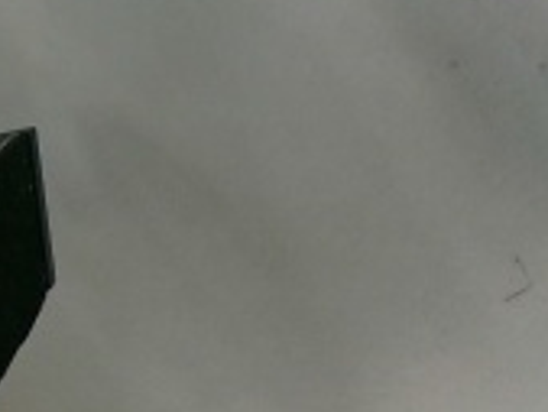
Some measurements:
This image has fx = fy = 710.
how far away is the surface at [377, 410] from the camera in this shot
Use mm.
134 millimeters.
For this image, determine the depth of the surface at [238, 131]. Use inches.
4.4 inches.
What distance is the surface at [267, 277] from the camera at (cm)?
12.3 centimeters.
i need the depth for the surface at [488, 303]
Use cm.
12.4 centimeters.
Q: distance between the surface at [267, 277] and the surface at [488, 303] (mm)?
38 millimeters.
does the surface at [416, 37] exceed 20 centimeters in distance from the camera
No.
